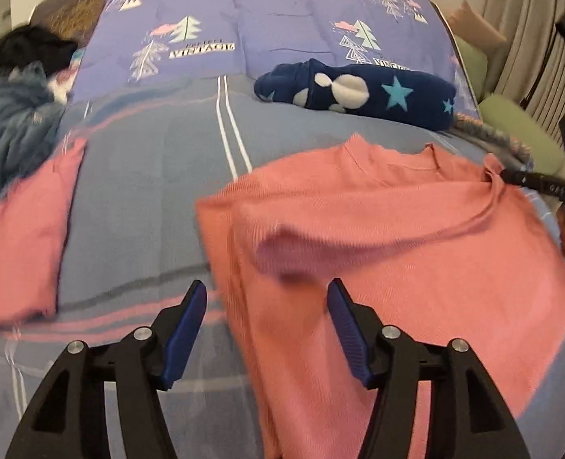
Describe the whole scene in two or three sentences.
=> A coral-pink piece of clothing lies partly folded on a grey-blue striped cover, with the black fingers of a gripper in front of it and another dark gripper tip holding the cloth at the right. Behind it are a rolled navy fabric with stars and a lavender printed fabric with trees and the word VINTAGE. More pink cloth lies at the left, and green upholstery and a pleated curtain show at the upper right.
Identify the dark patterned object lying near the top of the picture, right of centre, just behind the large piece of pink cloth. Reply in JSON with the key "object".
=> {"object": "rolled navy fabric with stars and pale round shapes"}
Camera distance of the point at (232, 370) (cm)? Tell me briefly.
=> Approximately 11.2 centimeters.
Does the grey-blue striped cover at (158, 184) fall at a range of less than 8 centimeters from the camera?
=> nope
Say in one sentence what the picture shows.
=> The picture shows robot grippers handling a coral-pink piece of fabric on a bed-like surface with a striped cover.
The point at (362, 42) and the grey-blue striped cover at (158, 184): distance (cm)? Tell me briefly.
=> That's roughly 79.3 centimeters.
